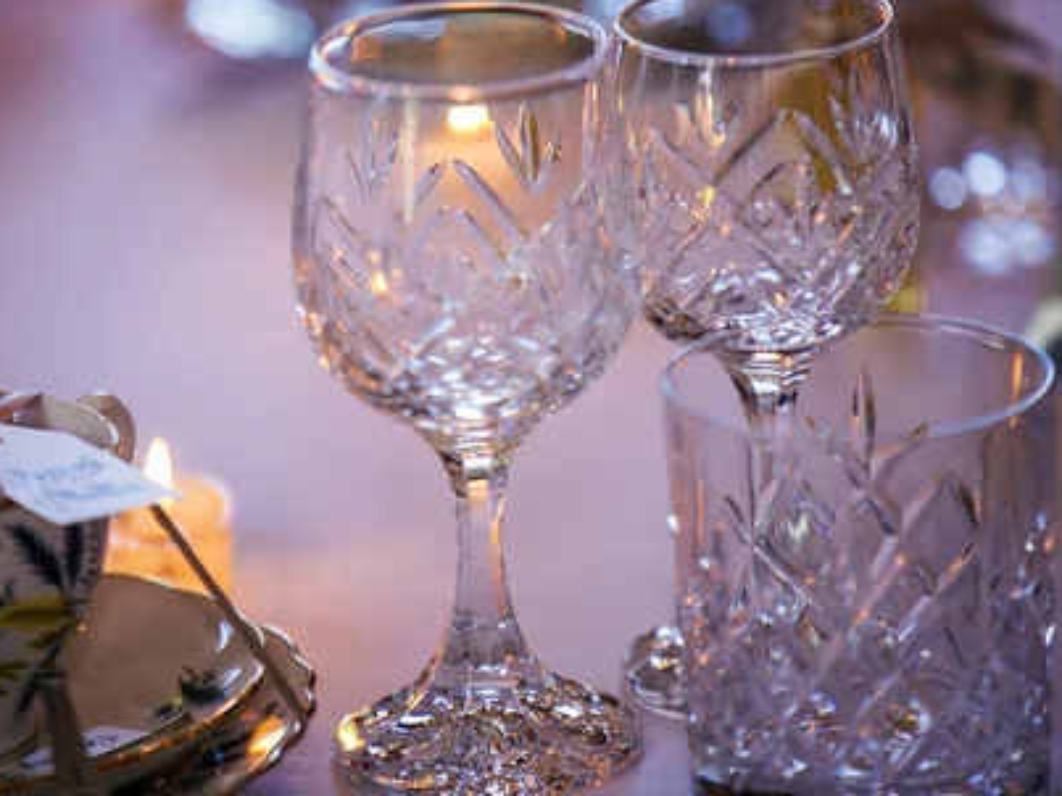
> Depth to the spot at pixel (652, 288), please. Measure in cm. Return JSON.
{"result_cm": 75}
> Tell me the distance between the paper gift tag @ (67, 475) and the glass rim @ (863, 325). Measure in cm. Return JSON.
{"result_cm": 18}
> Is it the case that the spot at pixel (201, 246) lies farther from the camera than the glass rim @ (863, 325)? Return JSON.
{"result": true}
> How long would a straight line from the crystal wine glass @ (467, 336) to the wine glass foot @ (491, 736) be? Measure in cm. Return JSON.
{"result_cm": 9}
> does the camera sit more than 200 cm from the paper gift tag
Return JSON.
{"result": false}
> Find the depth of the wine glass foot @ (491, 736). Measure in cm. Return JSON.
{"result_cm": 75}
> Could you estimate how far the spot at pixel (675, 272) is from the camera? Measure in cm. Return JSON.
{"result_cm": 76}
